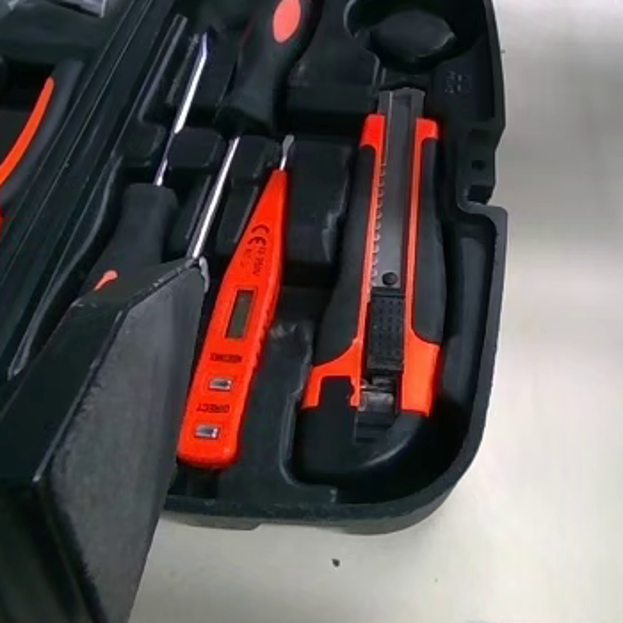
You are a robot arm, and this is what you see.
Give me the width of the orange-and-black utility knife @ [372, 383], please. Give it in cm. 3 centimeters
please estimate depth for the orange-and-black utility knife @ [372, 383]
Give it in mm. 203 millimeters
